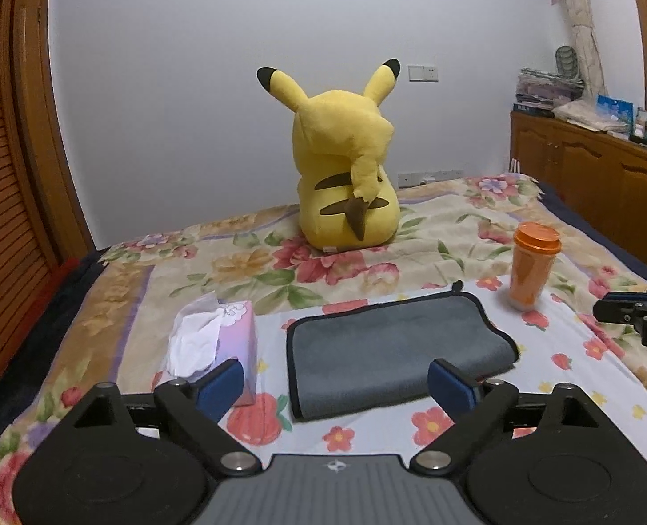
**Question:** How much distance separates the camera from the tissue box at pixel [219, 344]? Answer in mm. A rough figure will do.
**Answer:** 397

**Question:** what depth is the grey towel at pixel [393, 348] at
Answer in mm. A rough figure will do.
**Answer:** 426

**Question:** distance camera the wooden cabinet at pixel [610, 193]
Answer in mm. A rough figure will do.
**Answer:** 1037

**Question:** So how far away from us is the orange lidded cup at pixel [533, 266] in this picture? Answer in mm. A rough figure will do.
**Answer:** 435

